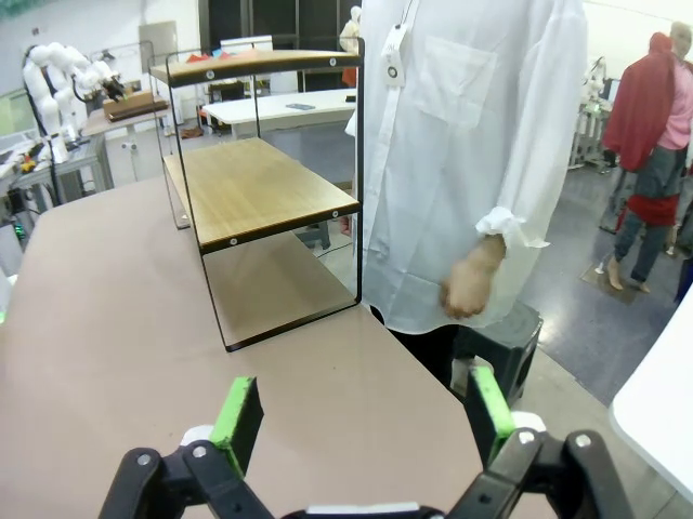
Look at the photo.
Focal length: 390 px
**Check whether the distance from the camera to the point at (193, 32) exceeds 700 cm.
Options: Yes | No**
No

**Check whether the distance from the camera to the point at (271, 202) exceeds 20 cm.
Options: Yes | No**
Yes

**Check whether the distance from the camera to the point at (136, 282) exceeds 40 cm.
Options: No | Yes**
Yes

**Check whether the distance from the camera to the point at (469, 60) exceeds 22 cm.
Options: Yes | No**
Yes

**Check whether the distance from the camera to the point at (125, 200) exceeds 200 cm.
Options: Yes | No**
No

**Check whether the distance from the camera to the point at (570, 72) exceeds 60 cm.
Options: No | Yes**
No

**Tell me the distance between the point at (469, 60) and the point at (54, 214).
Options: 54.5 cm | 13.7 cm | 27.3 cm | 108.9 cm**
108.9 cm

